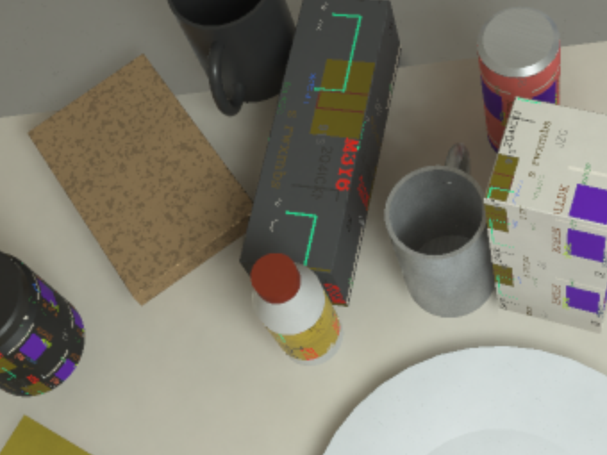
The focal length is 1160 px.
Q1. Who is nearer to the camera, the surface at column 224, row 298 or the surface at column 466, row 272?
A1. The surface at column 466, row 272.

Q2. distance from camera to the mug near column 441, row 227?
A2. 83.1 cm.

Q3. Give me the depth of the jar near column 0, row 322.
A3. 76.7 cm.

